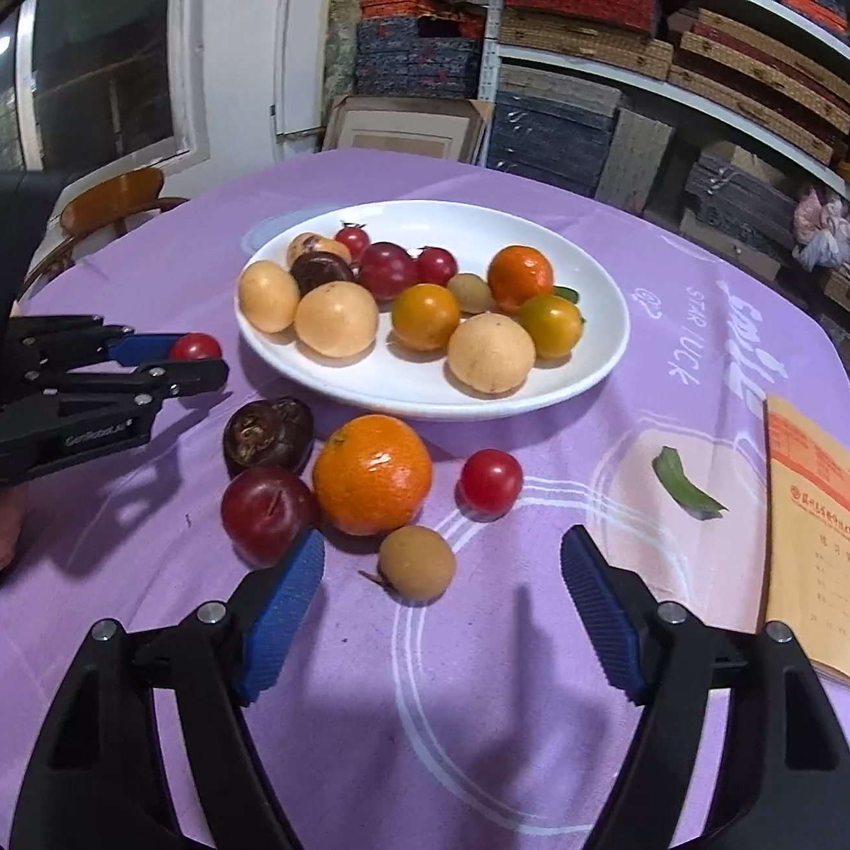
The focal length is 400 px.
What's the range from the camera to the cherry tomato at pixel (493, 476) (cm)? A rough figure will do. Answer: The cherry tomato at pixel (493, 476) sits about 16 cm away.
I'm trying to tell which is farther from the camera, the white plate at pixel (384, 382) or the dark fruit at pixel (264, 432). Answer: The white plate, I'd say.
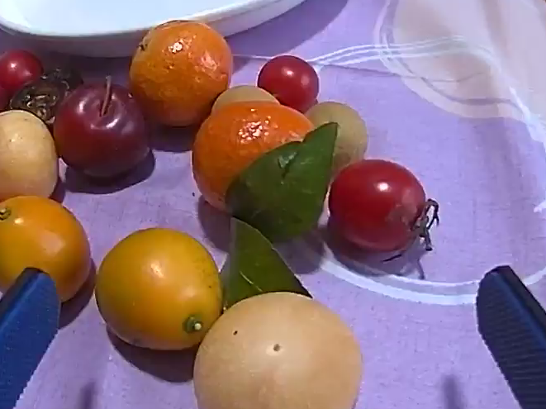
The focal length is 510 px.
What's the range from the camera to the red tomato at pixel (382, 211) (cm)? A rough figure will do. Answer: The red tomato at pixel (382, 211) sits about 16 cm away.
